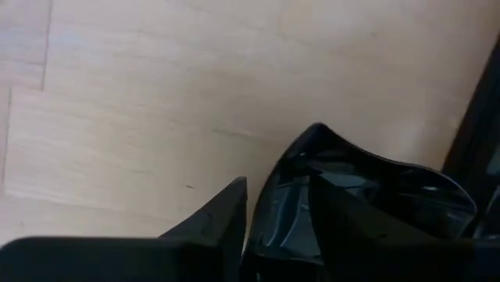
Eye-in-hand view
**From the wrist camera view, is the dark frame rail at column 480, row 125 on the gripper's left side?**
No

